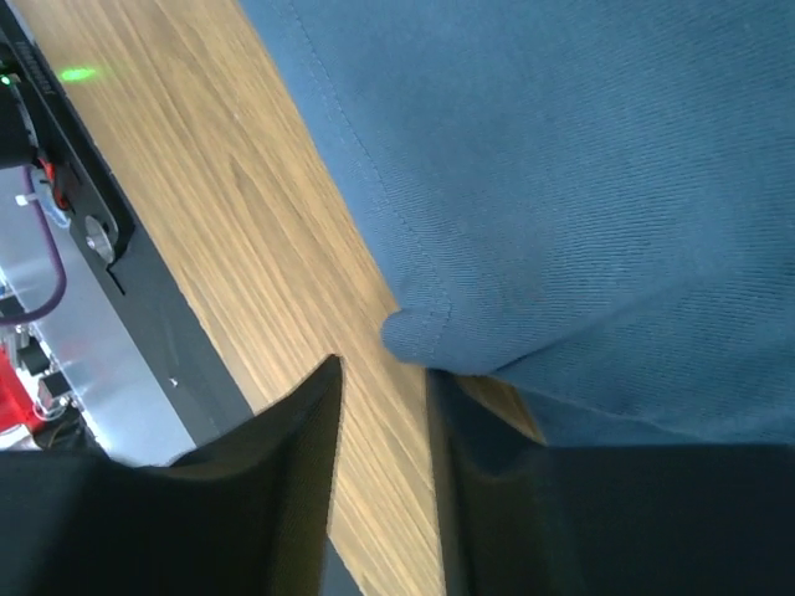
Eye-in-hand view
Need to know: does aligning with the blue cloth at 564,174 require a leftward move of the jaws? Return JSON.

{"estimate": false}

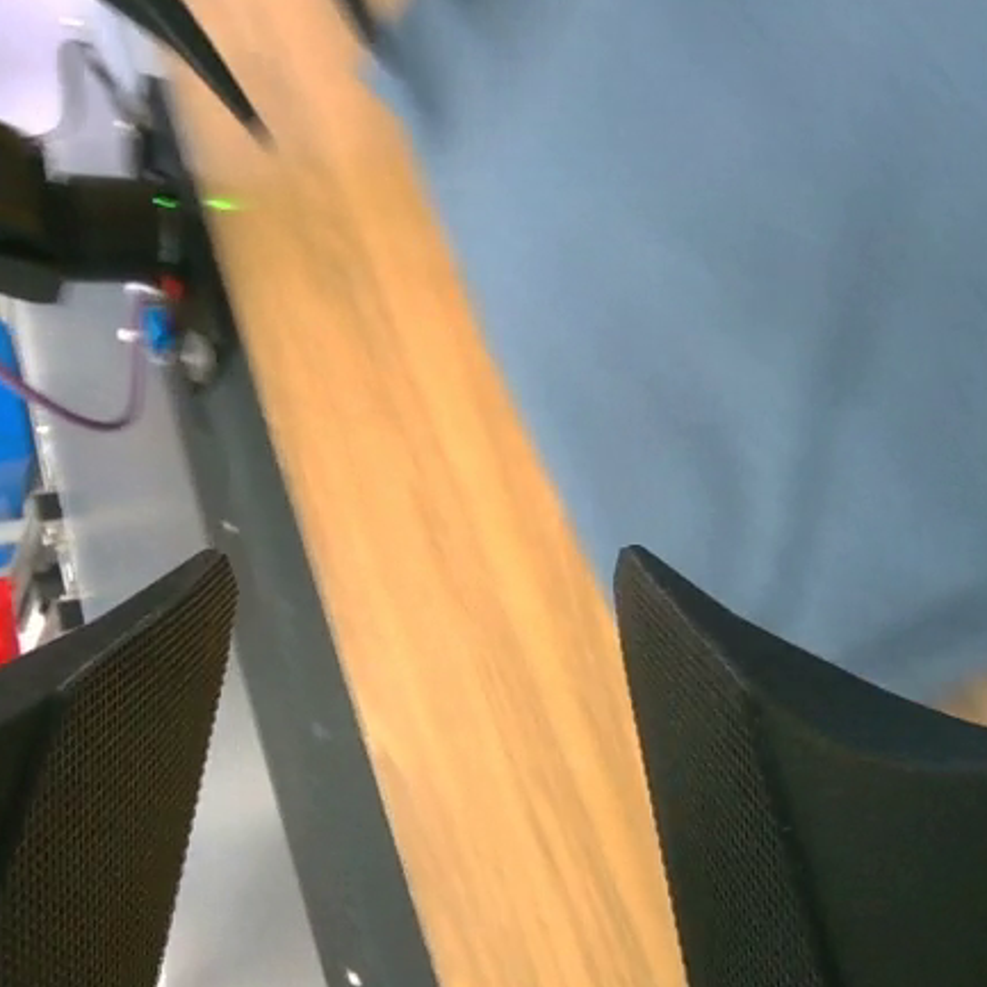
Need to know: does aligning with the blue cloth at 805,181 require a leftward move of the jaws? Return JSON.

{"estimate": false}

